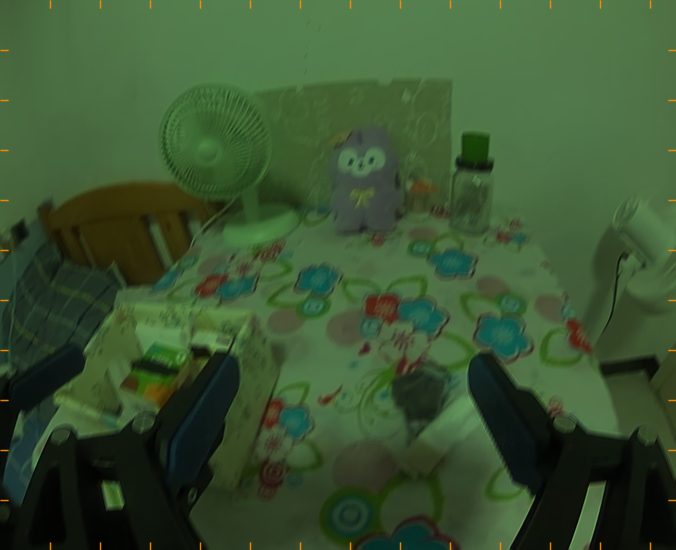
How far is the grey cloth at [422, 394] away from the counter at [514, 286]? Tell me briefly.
My estimate is 26.2 centimetres.
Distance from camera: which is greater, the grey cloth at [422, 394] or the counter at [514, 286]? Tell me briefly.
The counter is farther.
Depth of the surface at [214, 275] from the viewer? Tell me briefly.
It's about 55.3 centimetres away.
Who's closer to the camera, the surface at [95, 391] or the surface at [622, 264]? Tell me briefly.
It looks like the surface at [95, 391] is nearer.
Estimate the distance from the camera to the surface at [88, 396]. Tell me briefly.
It's roughly 26.0 centimetres from the lens.
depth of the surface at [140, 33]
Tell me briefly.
About 53.9 centimetres from the camera.
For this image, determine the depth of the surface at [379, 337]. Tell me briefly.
Its depth is about 39.4 centimetres.
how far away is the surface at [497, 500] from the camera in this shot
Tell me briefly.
It's about 20.7 centimetres away.
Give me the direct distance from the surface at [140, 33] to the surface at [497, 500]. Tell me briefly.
Around 108.8 centimetres.
